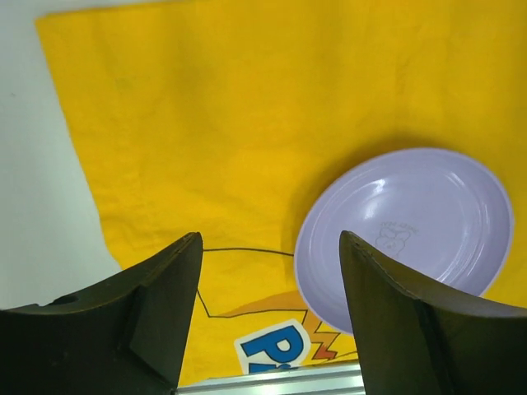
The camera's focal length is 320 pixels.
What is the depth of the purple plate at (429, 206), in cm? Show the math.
True span ~ 19.3 cm
Edges: (295, 265), (509, 202)
Apparent span = sqrt((509 - 295)**2 + (265 - 202)**2) = 223 px
Depth = focal length * true span / apparent span = 320 * 19.3 / 223 = 27.7 cm
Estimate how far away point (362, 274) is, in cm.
11.0
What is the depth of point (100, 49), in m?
0.233
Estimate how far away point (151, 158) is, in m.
0.267
